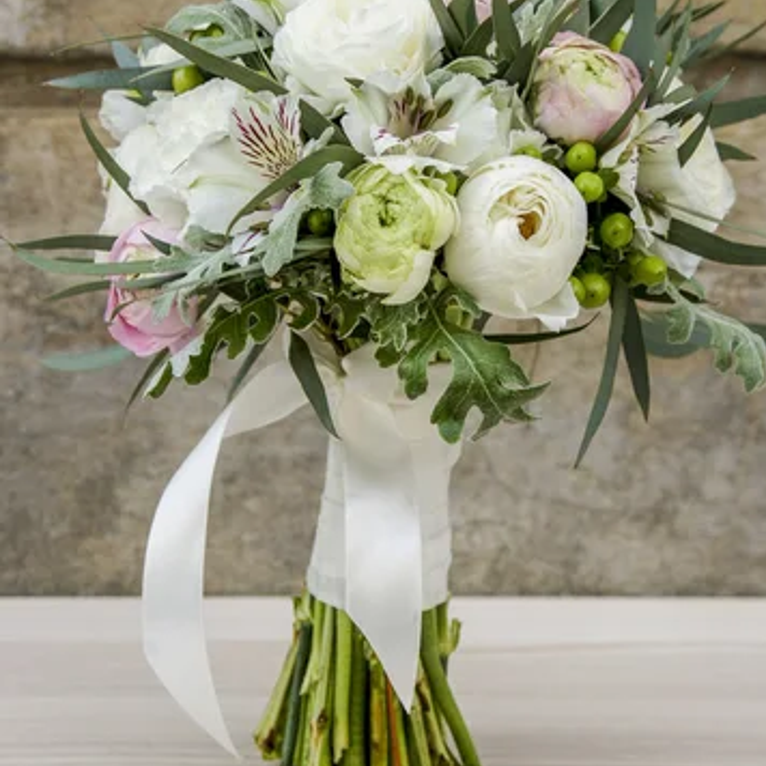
Quick question, how long is the green leaf seen at (607, 366)?

6.7cm

Please work out how wide the ribbon tail seen at (190, 554) is.

2.1cm

Give the 3D distance separating the green leaf seen at (607, 366) and the ribbon tail seen at (190, 554).

17.0cm

